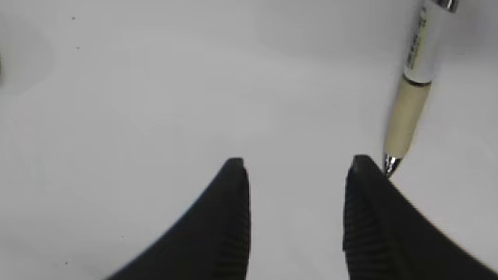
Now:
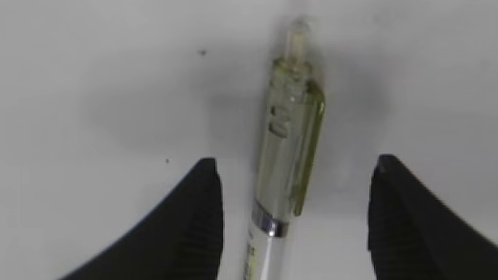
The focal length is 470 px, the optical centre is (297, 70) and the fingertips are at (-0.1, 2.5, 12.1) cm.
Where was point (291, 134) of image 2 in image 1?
out of view
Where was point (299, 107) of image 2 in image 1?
out of view
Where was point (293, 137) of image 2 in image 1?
out of view
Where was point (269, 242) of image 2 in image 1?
[442, 16]
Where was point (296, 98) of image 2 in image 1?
out of view
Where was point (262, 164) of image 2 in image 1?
out of view
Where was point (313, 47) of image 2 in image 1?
out of view
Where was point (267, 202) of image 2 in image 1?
out of view
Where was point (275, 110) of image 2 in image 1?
out of view
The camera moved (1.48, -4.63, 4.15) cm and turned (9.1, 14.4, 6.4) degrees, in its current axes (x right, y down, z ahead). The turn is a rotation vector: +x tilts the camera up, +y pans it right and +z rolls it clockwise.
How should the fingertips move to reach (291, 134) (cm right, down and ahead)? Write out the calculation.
In image 1: out of view, so can't triangulate
Depth ≈ 12.8 cm
Right of the camera = (x - centre x) · depth / focal length = (291 - 297) · 12.8 / 470 = -0.2 cm
Down from the camera = (y - centre y) · depth / focal length = (134 - 70) · 12.8 / 470 = 1.7 cm
Offset = (right, down, depth) - fingertips = (-0.2, 1.7, 12.8) - (-0.1, 2.5, 12.1) = (-0.1, -0.8, 0.7) cm
If I closed now, would that point be between the fingertips? maybe
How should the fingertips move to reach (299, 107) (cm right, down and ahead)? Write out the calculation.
In image 1: out of view, so can't triangulate
Depth ≈ 12.6 cm
Right of the camera = (x - centre x) · depth / focal length = (299 - 297) · 12.6 / 470 = 0.1 cm
Down from the camera = (y - centre y) · depth / focal length = (107 - 70) · 12.6 / 470 = 1.0 cm
Offset = (right, down, depth) - fingertips = (0.1, 1.0, 12.6) - (-0.1, 2.5, 12.1) = (0.2, -1.5, 0.5) cm
If I closed now, would that point be between the fingertips? maybe
